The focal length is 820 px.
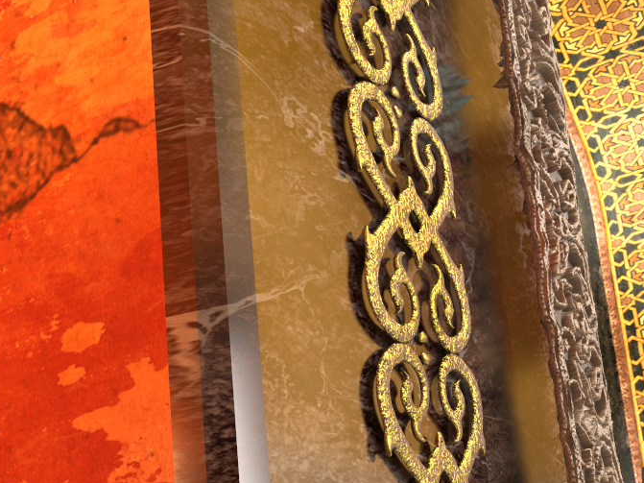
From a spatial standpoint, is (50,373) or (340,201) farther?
(340,201)

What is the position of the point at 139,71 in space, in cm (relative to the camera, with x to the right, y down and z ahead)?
(-17, -16, 91)

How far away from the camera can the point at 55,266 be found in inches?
36.4

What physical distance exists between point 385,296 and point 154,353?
0.30m

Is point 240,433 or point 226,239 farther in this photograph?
point 226,239

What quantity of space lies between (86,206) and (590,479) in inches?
29.1

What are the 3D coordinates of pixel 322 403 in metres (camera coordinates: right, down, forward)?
(0.00, 0.17, 0.86)

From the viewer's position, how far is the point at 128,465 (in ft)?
2.63

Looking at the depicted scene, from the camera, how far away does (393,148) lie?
1099 mm

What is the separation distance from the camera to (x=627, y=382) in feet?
15.6

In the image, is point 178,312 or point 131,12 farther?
point 131,12

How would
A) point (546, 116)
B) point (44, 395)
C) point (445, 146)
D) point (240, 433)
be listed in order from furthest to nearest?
1. point (546, 116)
2. point (445, 146)
3. point (44, 395)
4. point (240, 433)

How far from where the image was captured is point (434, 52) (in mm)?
1281

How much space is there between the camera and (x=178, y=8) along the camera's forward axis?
0.91m

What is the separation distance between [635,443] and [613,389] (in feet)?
1.21

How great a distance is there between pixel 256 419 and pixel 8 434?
0.92 feet

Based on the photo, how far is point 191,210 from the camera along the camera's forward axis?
0.83 meters

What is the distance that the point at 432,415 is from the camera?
3.35 ft

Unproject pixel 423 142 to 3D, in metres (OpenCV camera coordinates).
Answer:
(0.14, -0.14, 1.20)

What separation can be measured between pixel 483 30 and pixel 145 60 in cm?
78

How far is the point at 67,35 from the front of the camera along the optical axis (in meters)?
0.99

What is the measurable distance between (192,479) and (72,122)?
41cm

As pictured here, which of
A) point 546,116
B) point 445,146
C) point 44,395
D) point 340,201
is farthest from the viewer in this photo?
point 546,116
